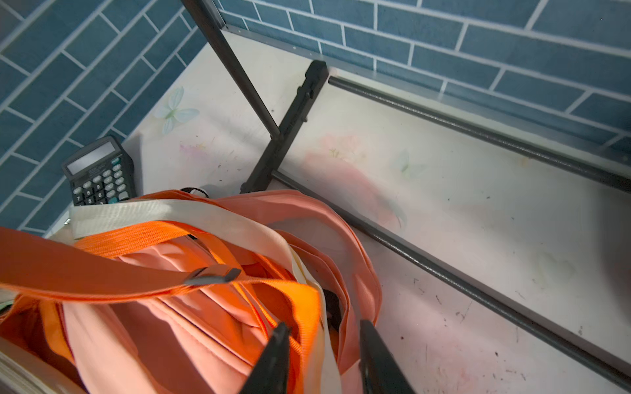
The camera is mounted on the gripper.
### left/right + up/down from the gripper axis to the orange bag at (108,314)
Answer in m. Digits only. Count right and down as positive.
-0.174, 0.069

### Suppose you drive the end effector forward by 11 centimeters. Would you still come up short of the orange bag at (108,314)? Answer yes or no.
no

